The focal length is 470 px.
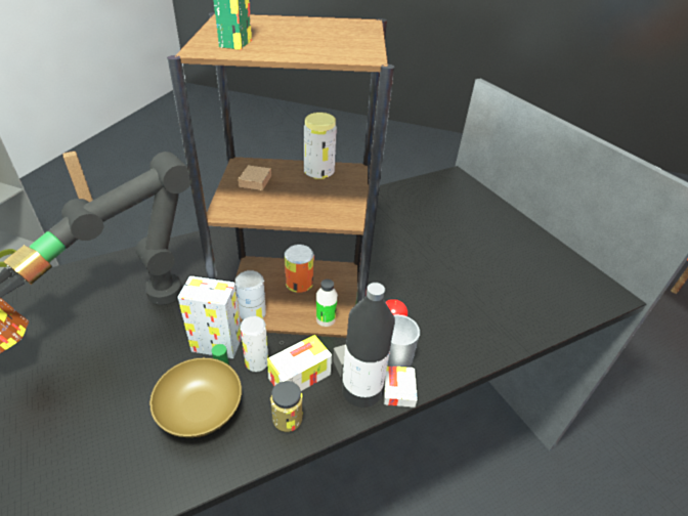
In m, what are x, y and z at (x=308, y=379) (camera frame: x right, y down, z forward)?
(-0.077, 0.264, 1.012)

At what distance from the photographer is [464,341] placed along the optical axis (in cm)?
115.8

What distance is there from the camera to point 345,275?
129.8 centimetres

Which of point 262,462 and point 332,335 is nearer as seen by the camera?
point 262,462

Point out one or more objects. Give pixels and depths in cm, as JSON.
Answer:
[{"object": "can", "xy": [251, 295], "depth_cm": 108.1}, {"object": "box", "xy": [255, 177], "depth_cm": 102.3}]

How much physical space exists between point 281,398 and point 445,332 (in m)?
0.477

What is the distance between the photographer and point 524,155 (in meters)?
1.520

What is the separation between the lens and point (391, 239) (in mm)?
1450

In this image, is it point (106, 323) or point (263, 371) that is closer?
point (263, 371)

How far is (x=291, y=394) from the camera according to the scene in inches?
35.45

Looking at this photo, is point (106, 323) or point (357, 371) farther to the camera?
point (106, 323)

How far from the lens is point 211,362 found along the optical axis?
101.3 cm

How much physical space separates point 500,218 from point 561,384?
2.021ft

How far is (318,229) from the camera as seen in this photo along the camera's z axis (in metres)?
0.931

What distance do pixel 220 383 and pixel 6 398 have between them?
0.453 m

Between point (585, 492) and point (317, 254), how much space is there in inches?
50.32

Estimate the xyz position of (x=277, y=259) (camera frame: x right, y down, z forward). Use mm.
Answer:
(-190, 5, 1334)

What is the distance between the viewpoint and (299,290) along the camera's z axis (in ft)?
4.025
